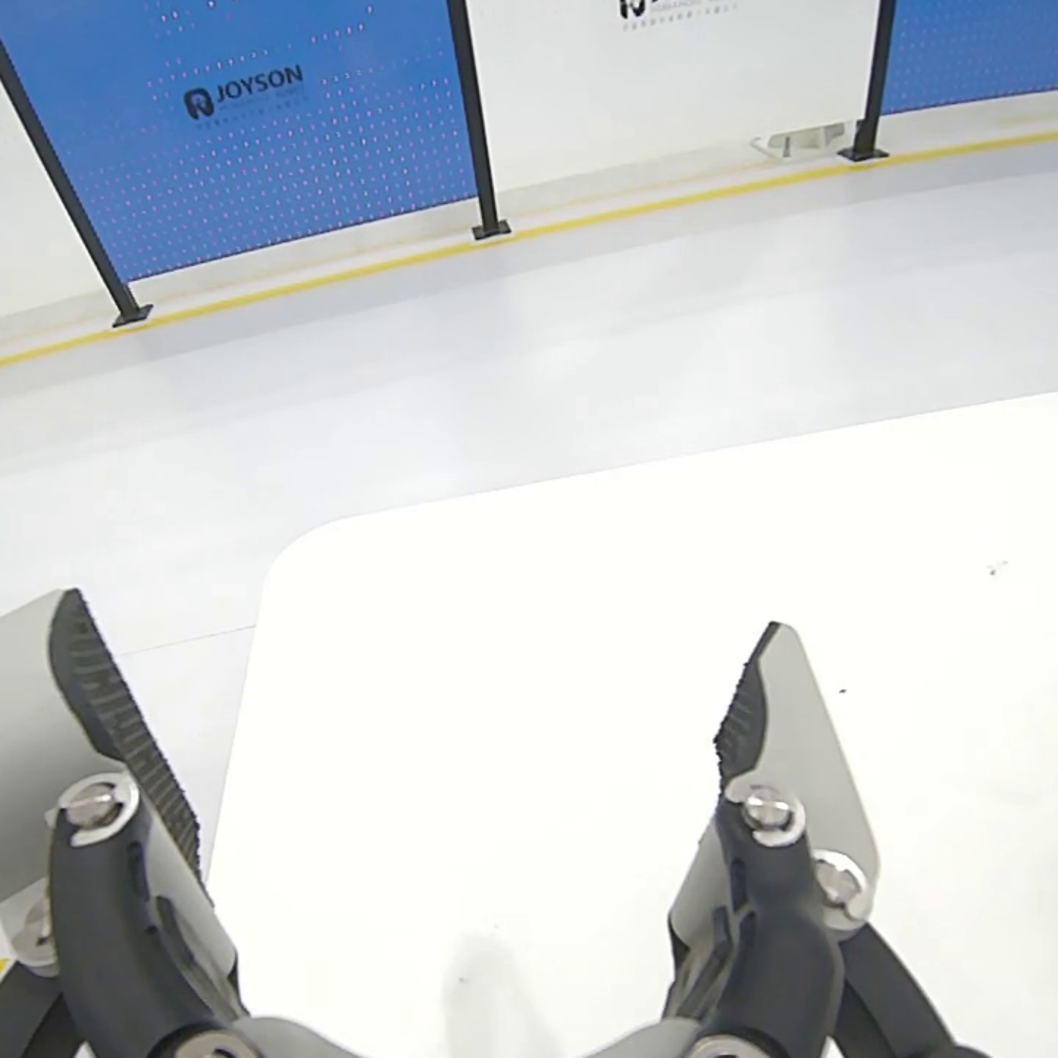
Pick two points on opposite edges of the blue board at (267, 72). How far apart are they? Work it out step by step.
Real size ≈ 127.7 cm
Endpoints: (46, 126), (449, 28)
Size in the image = √((449 - 46)² + (126 - 28)²) = 415 px
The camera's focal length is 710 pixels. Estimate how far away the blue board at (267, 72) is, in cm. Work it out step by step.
Distance from the camera = focal length · real size / size in the image = 710 · 127.7 / 415 = 218.5 cm
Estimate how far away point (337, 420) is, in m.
1.87
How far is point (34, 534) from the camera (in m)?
1.76
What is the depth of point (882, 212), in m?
2.20
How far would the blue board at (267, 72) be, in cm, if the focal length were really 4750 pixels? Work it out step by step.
Distance from the camera = focal length · real size / size in the image = 4750 · 127.7 / 415 = 1461.6 cm
